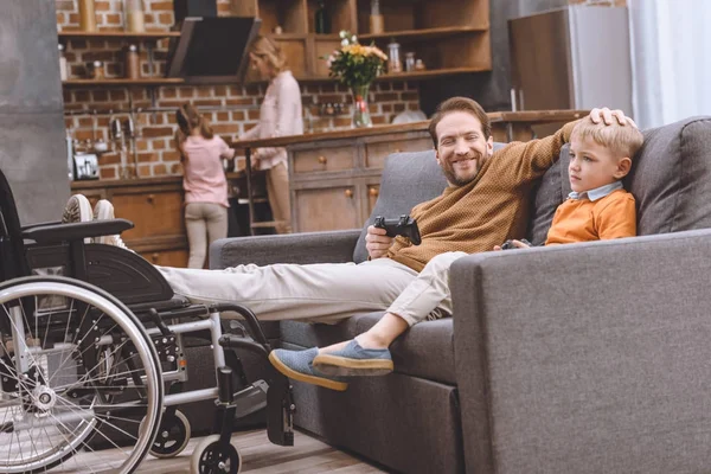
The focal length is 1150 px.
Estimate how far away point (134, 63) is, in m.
7.391
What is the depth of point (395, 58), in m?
8.109
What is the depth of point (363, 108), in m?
6.738
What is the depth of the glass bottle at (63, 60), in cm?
728.9
